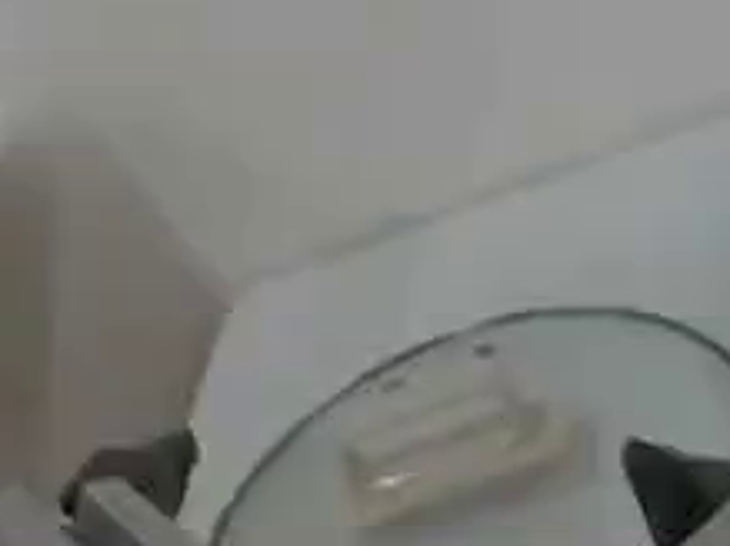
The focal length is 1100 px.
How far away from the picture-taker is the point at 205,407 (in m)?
0.722

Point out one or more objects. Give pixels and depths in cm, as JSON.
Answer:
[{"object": "cover", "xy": [501, 421], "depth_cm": 50.2}]

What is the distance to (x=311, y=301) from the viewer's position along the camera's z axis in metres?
0.782

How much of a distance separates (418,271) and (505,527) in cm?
27.3

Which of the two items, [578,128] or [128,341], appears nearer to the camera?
[578,128]

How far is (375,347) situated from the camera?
2.251ft

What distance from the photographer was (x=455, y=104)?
76.3 centimetres

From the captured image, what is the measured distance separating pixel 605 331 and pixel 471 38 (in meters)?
0.249

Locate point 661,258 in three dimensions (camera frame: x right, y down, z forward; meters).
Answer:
(0.168, -0.010, 0.626)

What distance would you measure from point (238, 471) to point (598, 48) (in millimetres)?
361

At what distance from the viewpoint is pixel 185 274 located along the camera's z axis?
2.825ft

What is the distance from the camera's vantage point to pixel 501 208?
2.514 ft

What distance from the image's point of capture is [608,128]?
0.755 m

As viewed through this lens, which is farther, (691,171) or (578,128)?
(578,128)

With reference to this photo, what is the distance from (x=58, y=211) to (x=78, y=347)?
0.125 meters

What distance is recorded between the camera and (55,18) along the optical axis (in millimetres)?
768

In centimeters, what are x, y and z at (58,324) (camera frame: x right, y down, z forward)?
(-24.9, 4.0, 89.8)

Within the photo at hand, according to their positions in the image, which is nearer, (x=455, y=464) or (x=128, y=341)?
(x=455, y=464)
